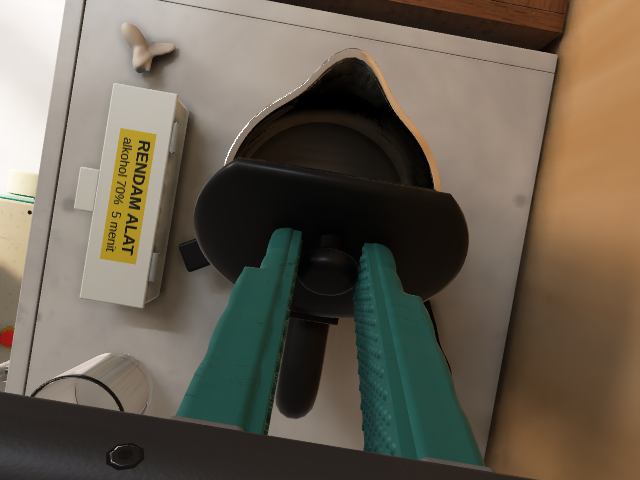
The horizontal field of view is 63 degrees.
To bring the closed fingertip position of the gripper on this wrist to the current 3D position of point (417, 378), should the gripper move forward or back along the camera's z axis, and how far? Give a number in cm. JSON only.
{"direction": "back", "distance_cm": 9.1}

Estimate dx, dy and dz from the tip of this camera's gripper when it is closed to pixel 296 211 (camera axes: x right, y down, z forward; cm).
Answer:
(-1.2, -2.1, -0.8)

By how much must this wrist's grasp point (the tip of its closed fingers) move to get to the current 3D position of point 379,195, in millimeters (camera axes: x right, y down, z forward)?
(19, -26, -15)

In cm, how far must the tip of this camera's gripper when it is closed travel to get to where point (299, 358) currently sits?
9.4

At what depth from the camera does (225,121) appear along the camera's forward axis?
48.2cm

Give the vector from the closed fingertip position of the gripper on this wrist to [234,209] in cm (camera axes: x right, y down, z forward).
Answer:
(-3.7, -2.2, -0.4)

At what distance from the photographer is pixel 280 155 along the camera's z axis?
455 millimetres

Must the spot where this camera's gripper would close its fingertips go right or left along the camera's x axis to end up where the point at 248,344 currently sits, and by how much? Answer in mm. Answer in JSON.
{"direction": "left", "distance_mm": 19}

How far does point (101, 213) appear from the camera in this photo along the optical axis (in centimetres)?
43.3

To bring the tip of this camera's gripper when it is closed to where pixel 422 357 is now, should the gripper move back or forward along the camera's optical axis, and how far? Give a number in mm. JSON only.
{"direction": "back", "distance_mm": 82}

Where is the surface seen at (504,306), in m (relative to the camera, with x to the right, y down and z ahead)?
(0.176, 0.064, 0.497)

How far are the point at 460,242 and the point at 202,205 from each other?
0.105 m

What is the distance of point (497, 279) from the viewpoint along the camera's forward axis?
49.6 cm

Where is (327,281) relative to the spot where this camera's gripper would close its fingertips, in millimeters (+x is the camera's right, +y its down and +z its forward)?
(0, 6, -9)

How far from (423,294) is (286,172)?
0.301ft

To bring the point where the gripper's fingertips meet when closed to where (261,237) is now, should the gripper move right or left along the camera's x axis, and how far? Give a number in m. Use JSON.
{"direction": "left", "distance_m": 0.027}

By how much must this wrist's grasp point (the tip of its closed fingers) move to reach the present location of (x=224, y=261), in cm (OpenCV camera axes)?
(-4.6, 0.0, 2.6)

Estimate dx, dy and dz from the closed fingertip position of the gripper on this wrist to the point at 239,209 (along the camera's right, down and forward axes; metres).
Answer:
(-0.035, -0.022, -0.004)

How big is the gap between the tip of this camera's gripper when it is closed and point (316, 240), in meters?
0.011

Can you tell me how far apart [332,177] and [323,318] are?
102 millimetres
